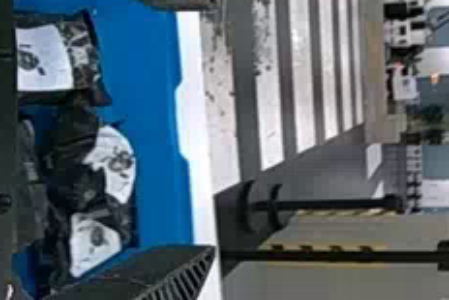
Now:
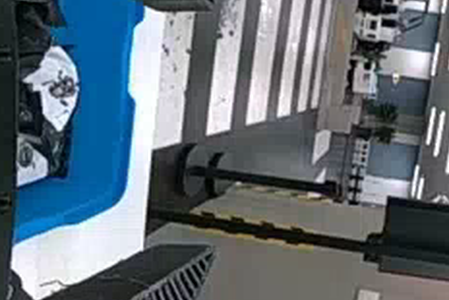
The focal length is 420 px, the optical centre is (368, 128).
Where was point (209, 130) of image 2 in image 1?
[264, 165]
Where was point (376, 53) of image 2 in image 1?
[410, 57]
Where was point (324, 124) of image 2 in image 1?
[372, 138]
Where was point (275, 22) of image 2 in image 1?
[308, 49]
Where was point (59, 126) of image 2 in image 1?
[123, 199]
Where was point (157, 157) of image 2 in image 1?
[220, 201]
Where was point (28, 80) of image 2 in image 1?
[87, 160]
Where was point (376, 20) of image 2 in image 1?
[405, 25]
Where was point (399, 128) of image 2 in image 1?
[448, 127]
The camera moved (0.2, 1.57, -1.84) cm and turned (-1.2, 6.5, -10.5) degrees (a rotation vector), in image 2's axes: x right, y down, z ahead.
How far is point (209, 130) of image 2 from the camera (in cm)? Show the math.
Match in image 1: (264, 165)
Lens distortion: small
Corrected for the turn = (264, 165) rotated by (1.2, -6.5, 10.5) degrees = (208, 133)
Shift in y = 133 - 130 = 3 px, too small to triangulate
Depth ~ 272.7 cm
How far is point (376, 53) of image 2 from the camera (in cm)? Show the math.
Match in image 1: (410, 57)
Lens distortion: small
Corrected for the turn = (410, 57) rotated by (1.2, -6.5, 10.5) degrees = (376, 53)
Shift in x = 376 - 376 = 0 px, too small to triangulate
Depth ~ 993.5 cm
